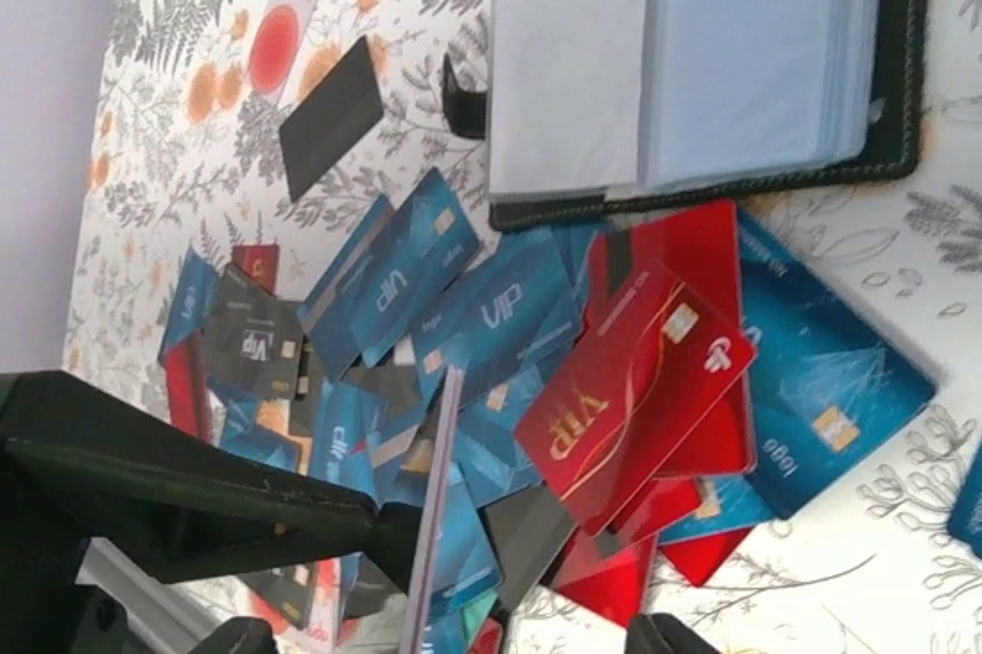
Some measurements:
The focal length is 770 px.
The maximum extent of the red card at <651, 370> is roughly 8.7 centimetres.
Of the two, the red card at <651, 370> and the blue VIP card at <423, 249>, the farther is the blue VIP card.
